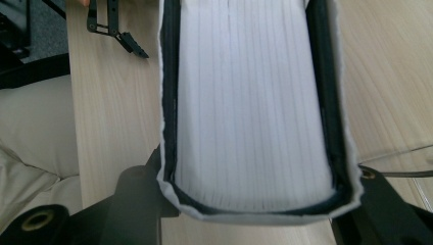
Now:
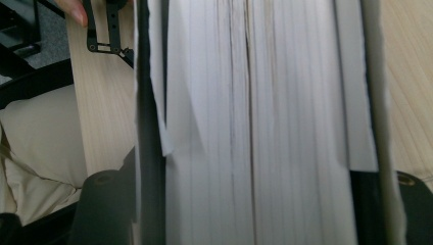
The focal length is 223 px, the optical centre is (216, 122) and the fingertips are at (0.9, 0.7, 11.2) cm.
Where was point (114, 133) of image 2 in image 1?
[107, 114]
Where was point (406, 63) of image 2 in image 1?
[375, 58]
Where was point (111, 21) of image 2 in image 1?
[111, 5]
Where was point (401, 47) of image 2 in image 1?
[370, 44]
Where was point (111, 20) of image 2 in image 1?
[111, 4]
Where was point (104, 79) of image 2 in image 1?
[100, 61]
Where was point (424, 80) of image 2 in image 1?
[390, 72]
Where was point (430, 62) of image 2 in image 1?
[394, 58]
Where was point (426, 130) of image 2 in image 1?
[393, 114]
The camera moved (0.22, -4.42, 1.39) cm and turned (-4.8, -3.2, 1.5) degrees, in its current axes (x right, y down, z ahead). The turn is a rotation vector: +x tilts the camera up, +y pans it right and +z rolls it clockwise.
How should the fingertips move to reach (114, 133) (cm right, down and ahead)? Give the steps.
In image 1: (107, 114)
Lens distortion: small
Without the rotation = (107, 114) rotated by (4.8, 3.2, -1.5) degrees = (121, 98)
Disparity in y = 98 − 133 = -35 px
Pixels from centre = 98 − 122 = -24 px
Depth = (focal length × move down − pixels from centre × move ahead) / disparity = (223 × (-4.42) − (-24) × 1.39) / (-35) = (-985.66 − (-33.36)) / (-35) = -952.3 / (-35) = 27.2 cm
Right of the camera = (x − centre x) × depth / focal length = (114 − 216) × 27.2 / 223 = -12.4 cm
Down from the camera = (y − centre y) × depth / focal length = (133 − 122) × 27.2 / 223 = 1.3 cm
Offset = (right, down, depth) − fingertips = (-12.4, 1.3, 27.2) − (0.9, 0.7, 11.2) = (-13.3, 0.6, 16.0) cm
Is that point where the fingertips would close? no
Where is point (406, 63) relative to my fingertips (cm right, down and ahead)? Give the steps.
In image 1: (375, 58)
Lens distortion: small
Without the rotation = (375, 58) rotated by (4.8, 3.2, -1.5) degrees = (398, 29)
Disparity in y = 29 − 63 = -34 px
Pixels from centre = 29 − 122 = -93 px
Depth = (focal length × move down − pixels from centre × move ahead) / disparity = (223 × (-4.42) − (-93) × 1.39) / (-34) = (-985.66 − (-129.27)) / (-34) = -856.39 / (-34) = 25.2 cm
Right of the camera ≈ 21.8 cm
Down from the camera ≈ -6.7 cm
Offset = (right, down, depth) − fingertips = (21.8, -6.7, 25.2) − (0.9, 0.7, 11.2) = (20.9, -7.4, 14.0) cm
Is that point where the fingertips would close? no
